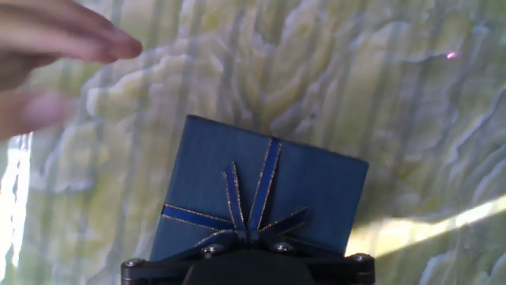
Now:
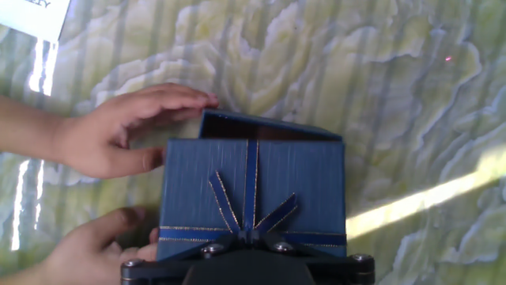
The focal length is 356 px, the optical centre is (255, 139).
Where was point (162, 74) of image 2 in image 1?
[162, 70]
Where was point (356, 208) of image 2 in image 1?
[378, 225]
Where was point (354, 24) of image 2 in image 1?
[385, 17]
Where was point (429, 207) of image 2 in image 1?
[460, 226]
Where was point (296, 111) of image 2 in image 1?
[315, 115]
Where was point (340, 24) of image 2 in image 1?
[368, 17]
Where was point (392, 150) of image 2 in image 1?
[422, 163]
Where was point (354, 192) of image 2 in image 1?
[377, 208]
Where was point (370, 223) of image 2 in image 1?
[393, 243]
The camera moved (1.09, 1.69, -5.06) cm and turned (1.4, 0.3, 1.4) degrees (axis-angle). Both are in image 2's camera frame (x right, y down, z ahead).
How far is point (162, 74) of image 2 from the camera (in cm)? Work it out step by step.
In image 1: (162, 70)
Lens distortion: small
Corrected for the turn = (162, 70) rotated by (-1.4, -0.3, -1.4) degrees = (159, 81)
Disparity in y = 81 - 74 = 7 px, too small to triangulate
Depth by eye ≈ 41.7 cm
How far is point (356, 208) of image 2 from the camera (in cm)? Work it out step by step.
In image 1: (378, 225)
Lens distortion: small
Corrected for the turn = (378, 225) rotated by (-1.4, -0.3, -1.4) degrees = (379, 231)
Disparity in x = 379 - 356 = 23 px
Pixels from centre = 379 - 255 = 124 px
Depth = (focal length * move right - pixels from centre * move ahead) / disparity = (356 * 1.09 - 124 * (-5.06)) / 23 = (388.04 - (-627.44)) / 23 = 1015.48 / 23 = 44.2 cm
